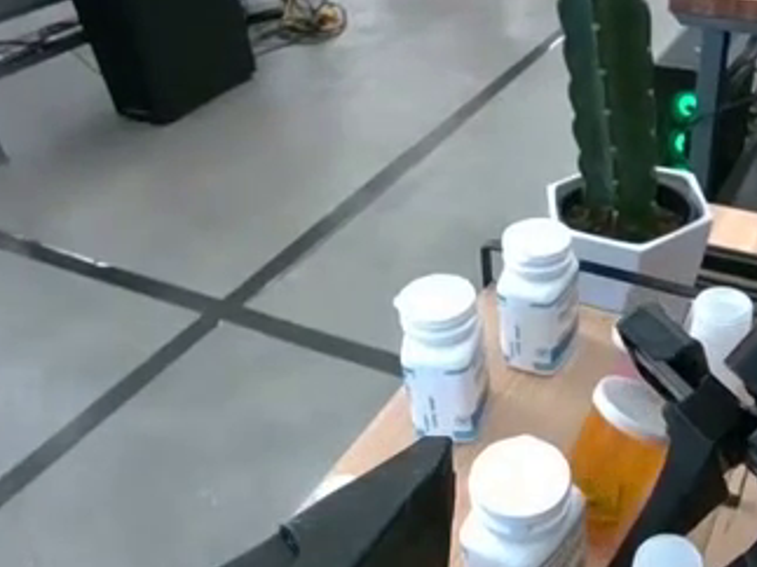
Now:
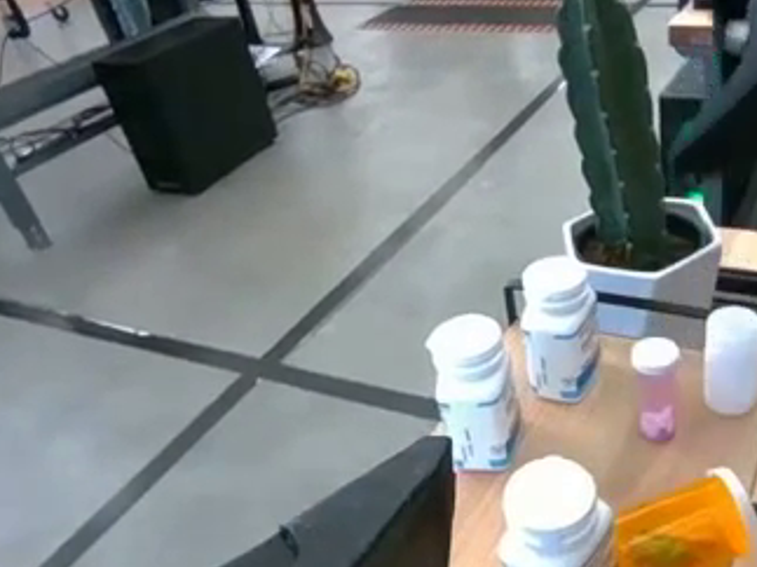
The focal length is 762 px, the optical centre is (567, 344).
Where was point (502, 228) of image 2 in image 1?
[482, 186]
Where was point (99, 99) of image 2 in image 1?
[68, 14]
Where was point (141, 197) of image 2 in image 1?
[108, 122]
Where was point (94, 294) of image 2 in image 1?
[53, 219]
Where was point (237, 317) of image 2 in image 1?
[201, 256]
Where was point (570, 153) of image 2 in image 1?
[561, 112]
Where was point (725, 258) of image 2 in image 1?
[712, 236]
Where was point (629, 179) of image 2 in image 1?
[621, 143]
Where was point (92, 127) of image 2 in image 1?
[59, 43]
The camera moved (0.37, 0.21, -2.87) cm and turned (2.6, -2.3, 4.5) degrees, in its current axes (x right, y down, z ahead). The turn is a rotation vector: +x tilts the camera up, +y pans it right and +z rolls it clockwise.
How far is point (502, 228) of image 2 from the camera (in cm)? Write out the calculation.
Same point in image 1: (482, 186)
Lens distortion: small
Corrected for the turn = (482, 186) rotated by (-2.6, 2.3, -4.5) degrees = (503, 228)
Parallax in x = 503 - 502 = 1 px, too small to triangulate
Depth ≈ 274.1 cm
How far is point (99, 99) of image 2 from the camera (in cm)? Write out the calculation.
Same point in image 1: (68, 14)
Lens distortion: small
Corrected for the turn = (68, 14) rotated by (-2.6, 2.3, -4.5) degrees = (97, 99)
Parallax in x = 97 - 99 = -2 px, too small to triangulate
Depth ≈ 331.7 cm
